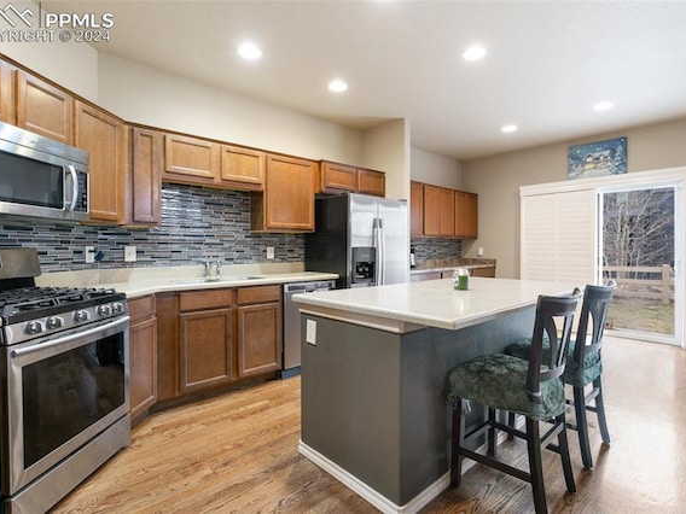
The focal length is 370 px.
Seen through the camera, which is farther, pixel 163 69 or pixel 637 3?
pixel 163 69

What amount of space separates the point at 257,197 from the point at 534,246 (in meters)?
4.23

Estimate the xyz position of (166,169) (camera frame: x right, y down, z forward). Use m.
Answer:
(-1.45, -0.72, 3.05)

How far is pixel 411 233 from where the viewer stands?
5304mm

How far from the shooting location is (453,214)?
594 cm

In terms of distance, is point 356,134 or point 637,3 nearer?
point 637,3

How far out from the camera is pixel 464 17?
246 centimetres

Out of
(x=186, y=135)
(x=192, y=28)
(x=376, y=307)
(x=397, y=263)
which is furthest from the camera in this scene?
(x=397, y=263)

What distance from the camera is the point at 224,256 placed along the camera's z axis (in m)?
3.67

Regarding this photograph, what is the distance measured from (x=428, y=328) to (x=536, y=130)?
429 centimetres

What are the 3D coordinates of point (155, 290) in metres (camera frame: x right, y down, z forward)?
(-1.32, 0.23, 2.62)

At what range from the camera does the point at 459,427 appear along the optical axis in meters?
1.81

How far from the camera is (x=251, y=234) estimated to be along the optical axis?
12.7ft

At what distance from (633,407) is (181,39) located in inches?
172

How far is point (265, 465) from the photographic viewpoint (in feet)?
6.77

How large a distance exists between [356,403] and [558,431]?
1.00m

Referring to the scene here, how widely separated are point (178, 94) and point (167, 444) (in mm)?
2879

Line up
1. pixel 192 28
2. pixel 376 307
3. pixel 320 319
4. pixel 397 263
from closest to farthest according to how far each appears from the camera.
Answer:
1. pixel 376 307
2. pixel 320 319
3. pixel 192 28
4. pixel 397 263

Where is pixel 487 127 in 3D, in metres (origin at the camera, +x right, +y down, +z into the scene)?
(1.87, -1.68, 4.74)

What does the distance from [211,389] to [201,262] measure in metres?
1.17

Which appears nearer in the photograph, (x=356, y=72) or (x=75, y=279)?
(x=75, y=279)

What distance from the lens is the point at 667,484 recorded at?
185cm

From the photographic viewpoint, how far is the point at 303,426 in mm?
2160
